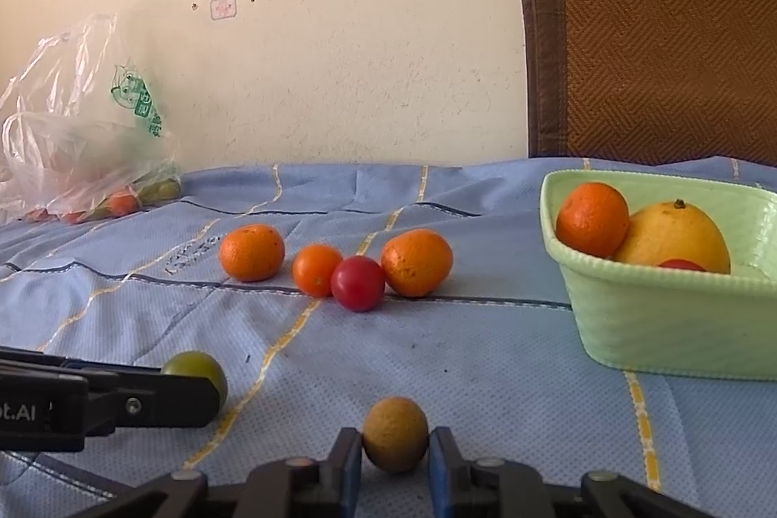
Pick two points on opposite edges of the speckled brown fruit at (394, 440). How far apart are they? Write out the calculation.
Actual size ≈ 2.3 cm
Edge pixels: (394, 396), (394, 474)
Size in pixels = 474 − 396 = 78 px
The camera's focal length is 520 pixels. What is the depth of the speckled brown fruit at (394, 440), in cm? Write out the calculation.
Distance from the camera = focal length × actual size / size in pixels = 520 × 2.3 / 78 = 15.3 cm
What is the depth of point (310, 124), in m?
0.512
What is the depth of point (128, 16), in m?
0.490
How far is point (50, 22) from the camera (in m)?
0.515
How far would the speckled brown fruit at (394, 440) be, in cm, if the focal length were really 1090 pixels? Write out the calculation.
Distance from the camera = focal length × actual size / size in pixels = 1090 × 2.3 / 78 = 32.1 cm
